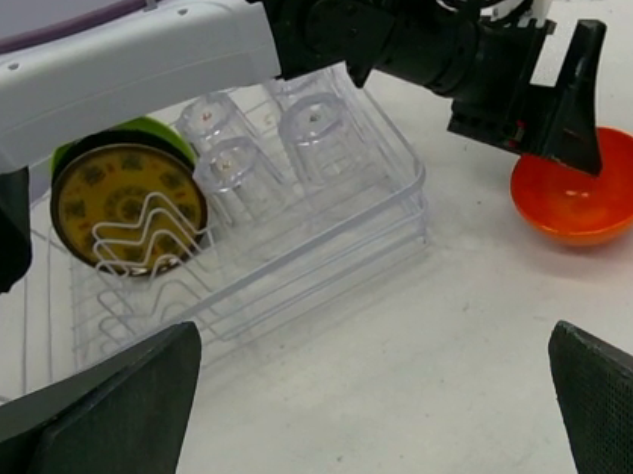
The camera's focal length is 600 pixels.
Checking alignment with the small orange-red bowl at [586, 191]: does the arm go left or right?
right
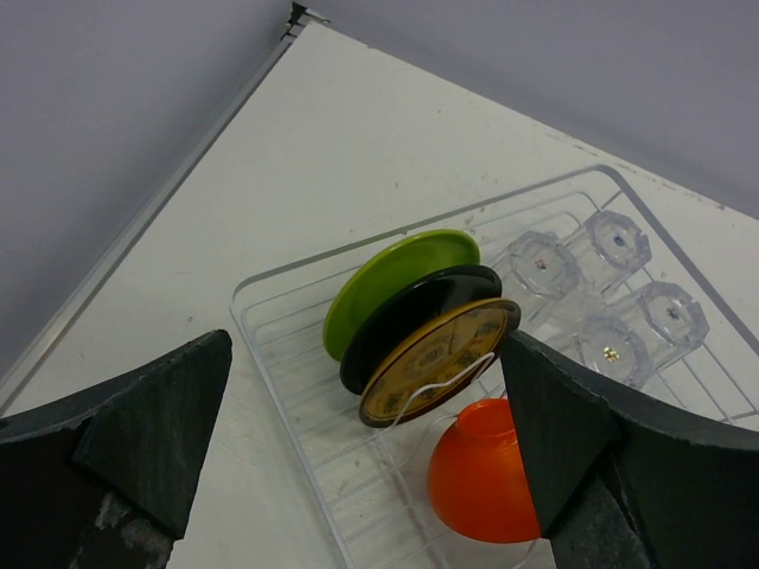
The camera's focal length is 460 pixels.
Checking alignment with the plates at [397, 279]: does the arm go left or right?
right
